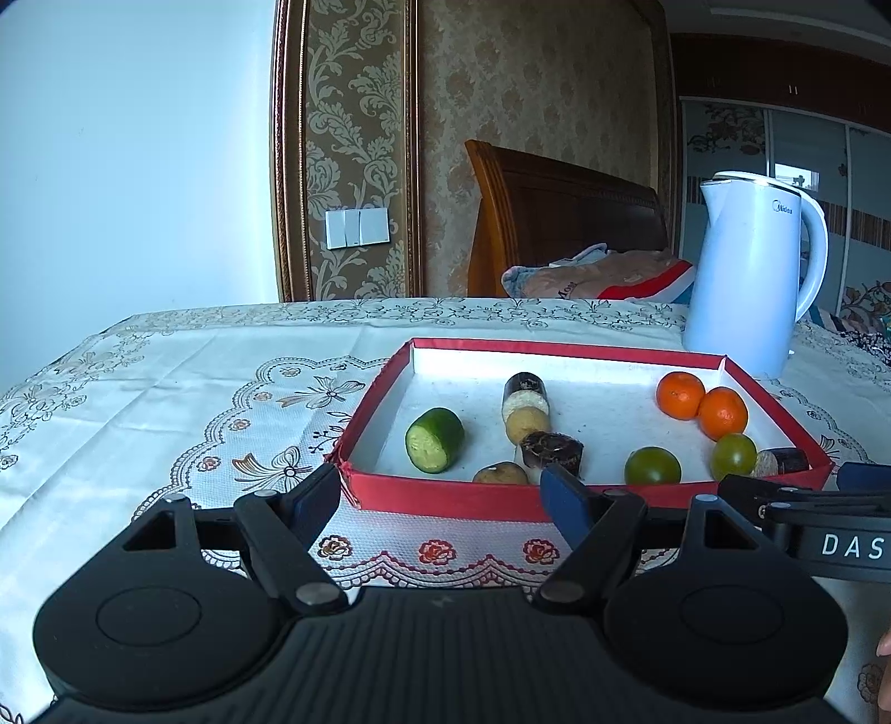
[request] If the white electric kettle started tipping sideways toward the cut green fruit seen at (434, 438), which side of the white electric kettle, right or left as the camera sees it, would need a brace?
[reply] left
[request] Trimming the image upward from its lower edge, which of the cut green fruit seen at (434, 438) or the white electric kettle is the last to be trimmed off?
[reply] the white electric kettle
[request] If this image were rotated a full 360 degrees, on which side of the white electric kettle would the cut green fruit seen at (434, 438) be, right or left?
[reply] left
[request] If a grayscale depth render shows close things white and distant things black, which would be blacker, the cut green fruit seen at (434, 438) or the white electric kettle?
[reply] the white electric kettle
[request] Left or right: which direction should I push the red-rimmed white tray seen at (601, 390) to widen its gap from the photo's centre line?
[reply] right
